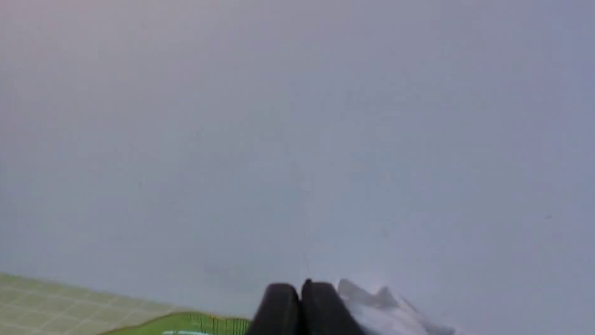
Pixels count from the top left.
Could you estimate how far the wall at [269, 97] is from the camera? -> Around 50.6 cm
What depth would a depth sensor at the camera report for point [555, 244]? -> Around 47.9 cm
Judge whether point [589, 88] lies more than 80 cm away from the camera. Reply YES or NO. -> NO
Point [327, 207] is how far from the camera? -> Around 52.8 cm
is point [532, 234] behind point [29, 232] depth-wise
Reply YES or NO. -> NO
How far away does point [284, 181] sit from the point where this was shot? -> Around 53.1 cm
